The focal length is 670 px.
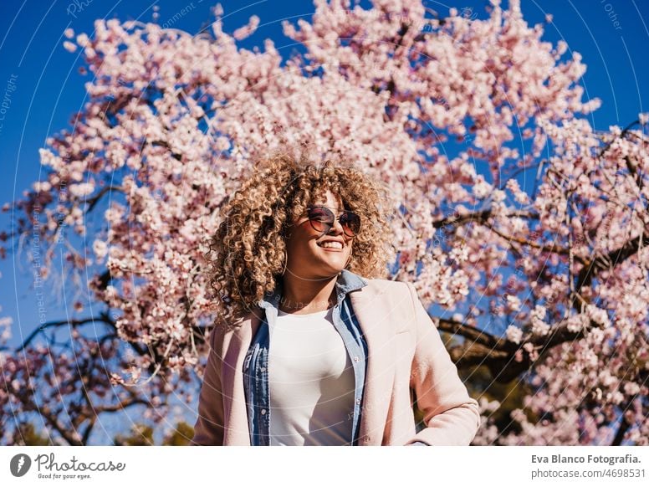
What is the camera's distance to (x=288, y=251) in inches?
69.1

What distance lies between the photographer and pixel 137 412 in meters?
2.84

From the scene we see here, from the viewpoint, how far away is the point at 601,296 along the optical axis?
117 inches

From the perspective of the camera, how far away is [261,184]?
1846 millimetres

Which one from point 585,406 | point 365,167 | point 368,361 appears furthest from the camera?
point 585,406

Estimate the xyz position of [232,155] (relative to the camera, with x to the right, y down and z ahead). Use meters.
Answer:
(-0.35, -0.34, 2.57)

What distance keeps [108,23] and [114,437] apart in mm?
1698

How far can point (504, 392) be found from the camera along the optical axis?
10.5 ft

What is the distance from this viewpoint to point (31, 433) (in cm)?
282

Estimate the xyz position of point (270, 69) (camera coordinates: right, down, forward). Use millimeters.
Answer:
(-233, -750, 2898)

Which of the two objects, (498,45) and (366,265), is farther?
(498,45)

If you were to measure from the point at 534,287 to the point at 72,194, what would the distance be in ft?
6.54

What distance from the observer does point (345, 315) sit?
1.65 m

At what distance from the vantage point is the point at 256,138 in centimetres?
259

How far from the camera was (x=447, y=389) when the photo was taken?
158cm

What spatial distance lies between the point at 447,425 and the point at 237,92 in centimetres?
182

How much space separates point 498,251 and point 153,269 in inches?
57.4

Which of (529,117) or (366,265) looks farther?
(529,117)

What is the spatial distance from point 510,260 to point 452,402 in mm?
1500

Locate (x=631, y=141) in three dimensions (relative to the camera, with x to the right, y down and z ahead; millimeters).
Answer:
(1301, -431, 2835)

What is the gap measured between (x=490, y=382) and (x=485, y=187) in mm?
933

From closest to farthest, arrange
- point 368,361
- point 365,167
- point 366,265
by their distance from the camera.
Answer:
point 368,361 → point 366,265 → point 365,167

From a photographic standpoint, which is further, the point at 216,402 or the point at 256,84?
the point at 256,84
